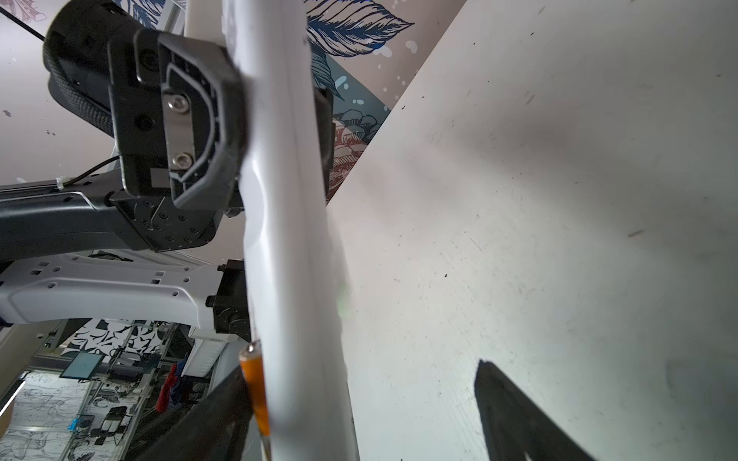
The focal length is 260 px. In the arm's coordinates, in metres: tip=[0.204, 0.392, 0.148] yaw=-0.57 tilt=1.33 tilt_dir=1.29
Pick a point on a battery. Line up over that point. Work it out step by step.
Battery: at (254, 383)
Going straight down, the gripper lands at: (365, 374)
Gap right in the image: about -0.010 m
Gap up in the image: about -0.006 m
Image right, in the arm's axes = (cos(yaw), sin(yaw)) = (cos(-0.57), sin(-0.57)) = (0.842, -0.540)
Image up, in the arm's axes = (-sin(yaw), cos(yaw)) = (0.540, 0.842)
Move = gap right * image right + gap up * image up = -0.010 * (0.842, -0.540) + (-0.006) * (0.540, 0.842) = (-0.012, 0.000) m
New position = tip + move = (0.204, 0.392) + (-0.012, 0.000) = (0.192, 0.392) m
Length of the move = sqrt((-0.012)^2 + 0.000^2) = 0.012 m
Already lined up (within 0.02 m)? 0.012 < 0.02, so yes
